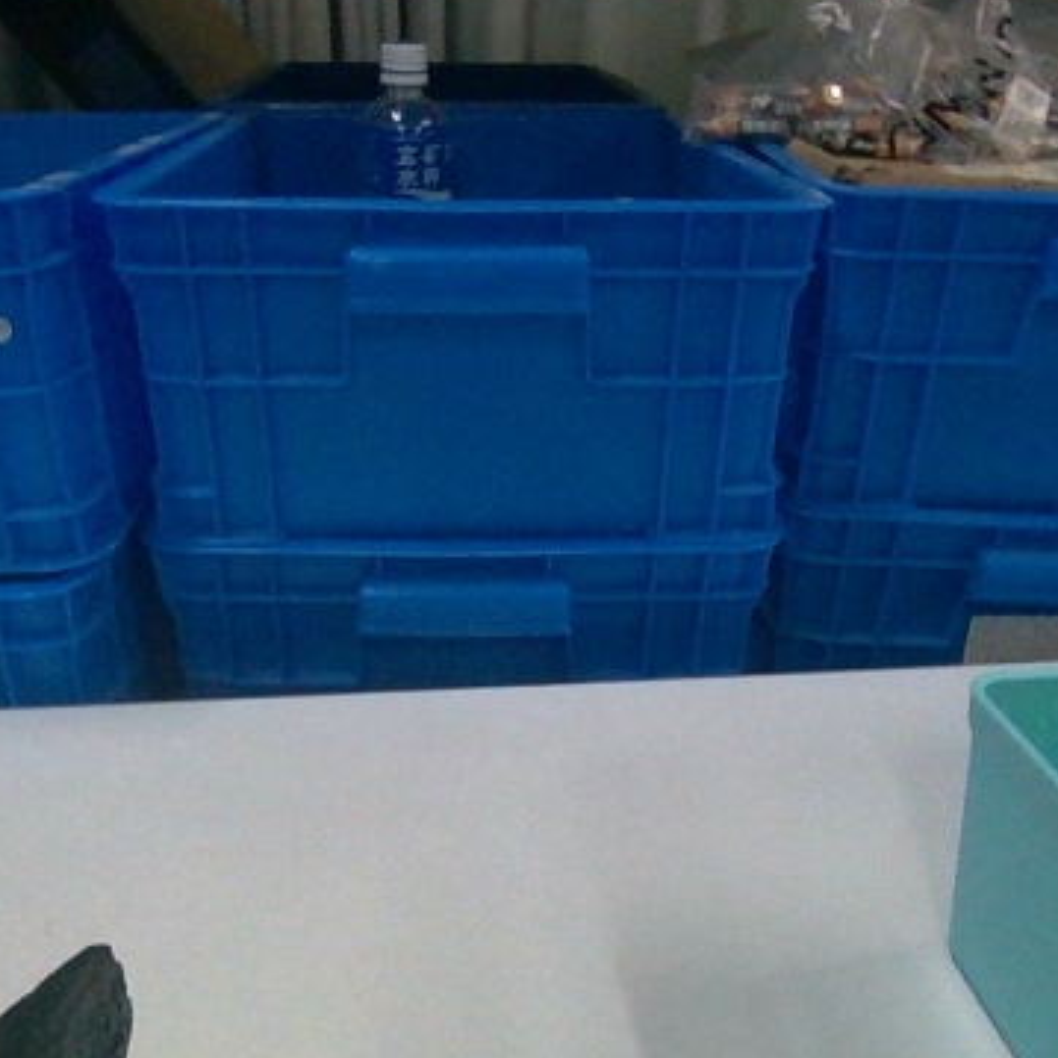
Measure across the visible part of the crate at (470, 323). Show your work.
Real size: about 28.6 cm
Endpoints: (139, 329), (787, 319)
Apparent size = sqrt((787 - 139)^2 + (329 - 319)^2) = 648 px
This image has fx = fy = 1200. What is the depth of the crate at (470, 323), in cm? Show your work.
Distance = focal length * real size / apparent size = 1200 * 28.6 / 648 = 53.0 cm
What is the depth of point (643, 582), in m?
0.591
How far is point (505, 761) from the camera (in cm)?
50.8
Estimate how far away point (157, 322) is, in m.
0.514
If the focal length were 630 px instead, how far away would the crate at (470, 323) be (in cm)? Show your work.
Distance = focal length * real size / apparent size = 630 * 28.6 / 648 = 27.8 cm
